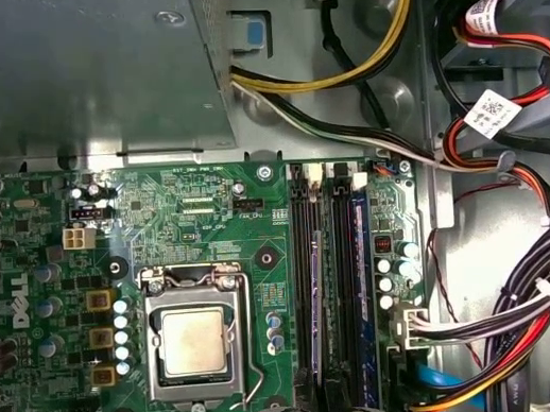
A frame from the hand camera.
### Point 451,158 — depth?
approx. 19.9cm

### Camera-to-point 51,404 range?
approx. 20.5cm

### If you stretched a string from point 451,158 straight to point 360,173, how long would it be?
approx. 4.6cm

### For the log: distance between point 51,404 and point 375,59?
approx. 22.1cm

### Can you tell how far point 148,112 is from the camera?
approx. 15.4cm

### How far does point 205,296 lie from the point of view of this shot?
approx. 20.6cm

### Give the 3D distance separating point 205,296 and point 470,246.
approx. 14.9cm

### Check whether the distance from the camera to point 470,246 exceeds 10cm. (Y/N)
Y

